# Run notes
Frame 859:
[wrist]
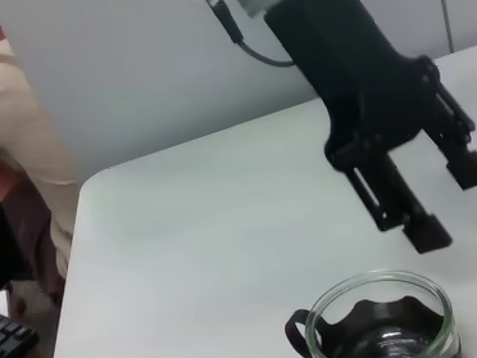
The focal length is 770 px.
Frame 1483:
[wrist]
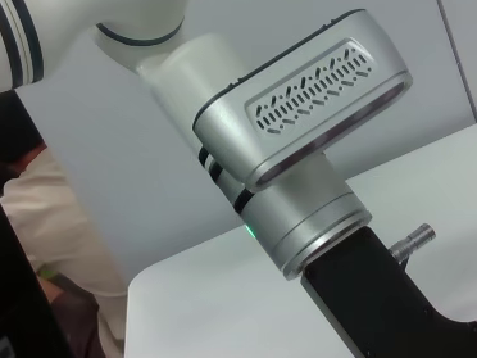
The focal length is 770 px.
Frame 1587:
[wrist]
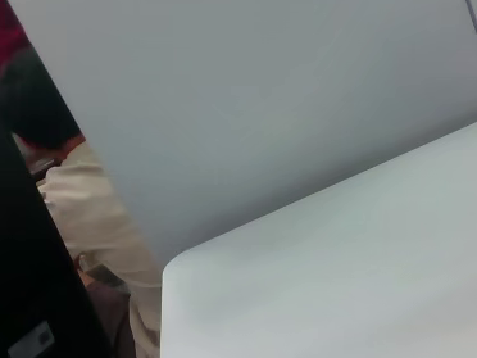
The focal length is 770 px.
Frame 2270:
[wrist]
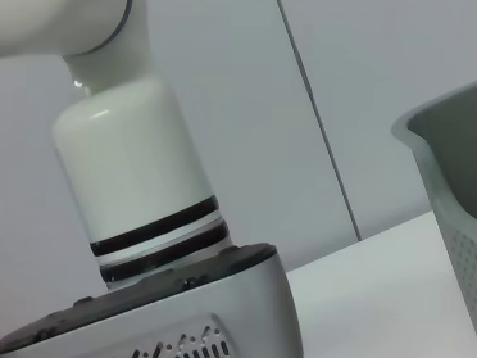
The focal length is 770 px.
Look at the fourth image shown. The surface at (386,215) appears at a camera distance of 825 millimeters.
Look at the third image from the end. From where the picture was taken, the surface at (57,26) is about 423 millimeters away.
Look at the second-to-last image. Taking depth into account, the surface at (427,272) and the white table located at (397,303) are 36 millimeters apart.
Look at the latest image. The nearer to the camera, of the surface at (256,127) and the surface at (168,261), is the surface at (168,261).
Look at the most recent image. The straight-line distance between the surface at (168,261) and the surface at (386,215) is 529 millimeters.
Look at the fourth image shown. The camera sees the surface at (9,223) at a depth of 766 millimeters.
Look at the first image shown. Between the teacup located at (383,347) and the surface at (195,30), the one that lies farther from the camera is the surface at (195,30).
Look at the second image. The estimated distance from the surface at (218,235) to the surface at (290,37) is 214 millimeters.
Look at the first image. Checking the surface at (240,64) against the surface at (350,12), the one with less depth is the surface at (350,12).
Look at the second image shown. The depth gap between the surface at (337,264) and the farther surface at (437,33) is 311 millimeters.
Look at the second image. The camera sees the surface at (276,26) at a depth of 700 millimeters.
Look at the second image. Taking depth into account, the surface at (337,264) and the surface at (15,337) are 492 millimeters apart.
